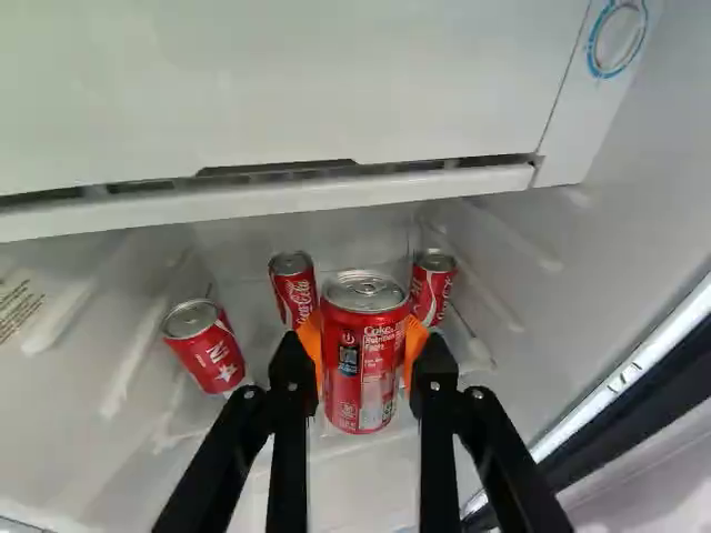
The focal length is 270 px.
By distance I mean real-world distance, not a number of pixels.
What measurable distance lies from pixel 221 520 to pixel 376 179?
0.565 feet

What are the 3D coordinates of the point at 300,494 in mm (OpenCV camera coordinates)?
(-21, 69, 84)

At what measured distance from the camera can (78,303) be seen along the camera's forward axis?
201 millimetres

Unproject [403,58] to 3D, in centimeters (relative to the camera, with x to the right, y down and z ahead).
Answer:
(1.8, -10.4, 12.3)

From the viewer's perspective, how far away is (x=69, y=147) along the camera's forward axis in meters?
0.112

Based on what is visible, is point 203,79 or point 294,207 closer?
point 203,79

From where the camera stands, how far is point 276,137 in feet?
0.430

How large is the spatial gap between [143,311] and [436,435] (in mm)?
317

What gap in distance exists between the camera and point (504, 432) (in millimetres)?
105

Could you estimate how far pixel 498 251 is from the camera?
11.83 inches

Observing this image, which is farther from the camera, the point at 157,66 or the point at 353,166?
the point at 353,166

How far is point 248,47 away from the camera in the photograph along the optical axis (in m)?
0.107

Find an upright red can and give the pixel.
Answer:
[366,372]

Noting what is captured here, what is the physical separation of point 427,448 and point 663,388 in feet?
0.635

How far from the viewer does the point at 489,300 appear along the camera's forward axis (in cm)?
32.9

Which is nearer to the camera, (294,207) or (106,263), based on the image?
(294,207)

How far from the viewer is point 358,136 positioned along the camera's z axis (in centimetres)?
14.1

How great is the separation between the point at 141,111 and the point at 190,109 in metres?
0.020
